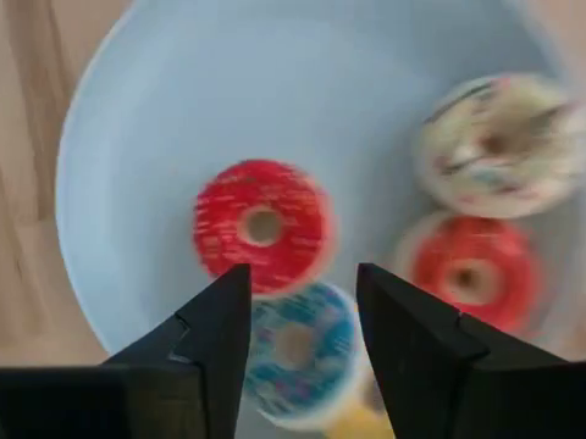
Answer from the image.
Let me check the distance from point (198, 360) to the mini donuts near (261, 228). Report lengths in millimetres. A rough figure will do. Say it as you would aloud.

Eighty-two millimetres

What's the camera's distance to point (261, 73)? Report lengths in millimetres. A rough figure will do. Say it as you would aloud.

One hundred fifty-two millimetres

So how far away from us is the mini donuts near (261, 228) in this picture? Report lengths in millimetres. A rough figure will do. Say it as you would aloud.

One hundred thirty-nine millimetres

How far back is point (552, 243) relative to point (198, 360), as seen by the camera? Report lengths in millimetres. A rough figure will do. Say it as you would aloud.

Ninety-three millimetres

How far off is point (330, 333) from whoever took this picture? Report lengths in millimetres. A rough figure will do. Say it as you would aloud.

One hundred twenty-nine millimetres

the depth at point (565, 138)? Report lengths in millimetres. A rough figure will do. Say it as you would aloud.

One hundred twenty-three millimetres

